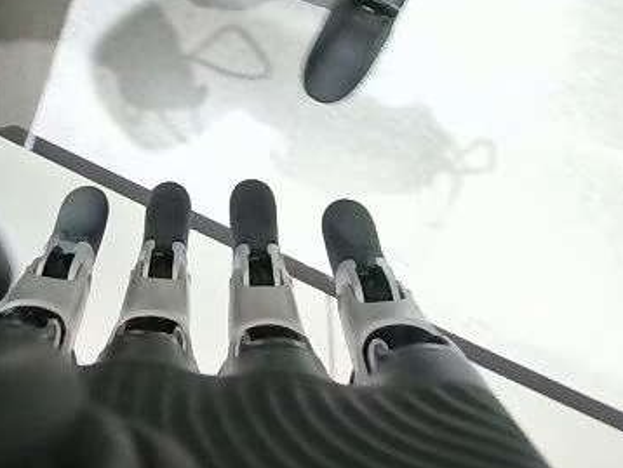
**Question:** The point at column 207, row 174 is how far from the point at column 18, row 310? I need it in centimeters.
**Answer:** About 52.3cm apart.

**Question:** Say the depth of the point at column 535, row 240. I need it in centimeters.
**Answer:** The camera is 63.3cm from the point at column 535, row 240.

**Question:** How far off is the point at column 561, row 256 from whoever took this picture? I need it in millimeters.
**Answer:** Roughly 639mm from the viewpoint.

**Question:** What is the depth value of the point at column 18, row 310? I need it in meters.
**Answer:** Maybe 0.090m.

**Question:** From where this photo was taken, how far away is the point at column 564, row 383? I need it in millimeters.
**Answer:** 689mm, roughly.

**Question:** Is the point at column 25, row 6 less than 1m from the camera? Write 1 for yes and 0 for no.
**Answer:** 1

